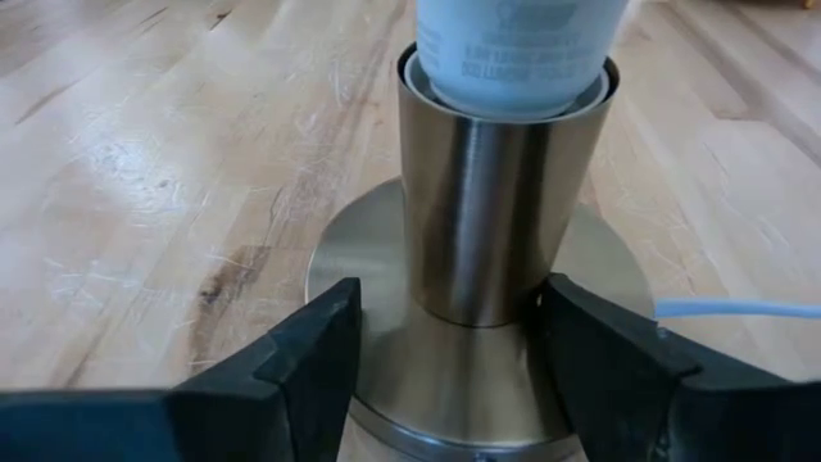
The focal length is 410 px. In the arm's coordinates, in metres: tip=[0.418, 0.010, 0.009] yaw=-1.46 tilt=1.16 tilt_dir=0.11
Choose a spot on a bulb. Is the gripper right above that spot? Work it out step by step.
Bulb: at (511, 51)
Going straight down, the gripper lands at: (447, 302)
Error right in the image ≈ 0.003 m
Error up in the image ≈ -0.005 m (measured parallel to the ground, though from here the point appears above the landing spot)
Image right, in the arm's axes = (cos(yaw), sin(yaw)) = (cos(-1.46), sin(-1.46)) = (0.111, -0.994)
Image up, in the arm's axes = (-sin(yaw), cos(yaw)) = (0.994, 0.111)
Move = error right · image right + error up · image up = 0.003 · (0.111, -0.994) + (-0.005) · (0.994, 0.111) = (-0.005, -0.004) m
New position = tip + move = (0.418, 0.010) + (-0.005, -0.004) = (0.413, 0.006) m
Distance to move = √((-0.005)² + (-0.004)²) = 0.006 m
Lined up (within 0.02 m)? 0.006 < 0.02, so yes
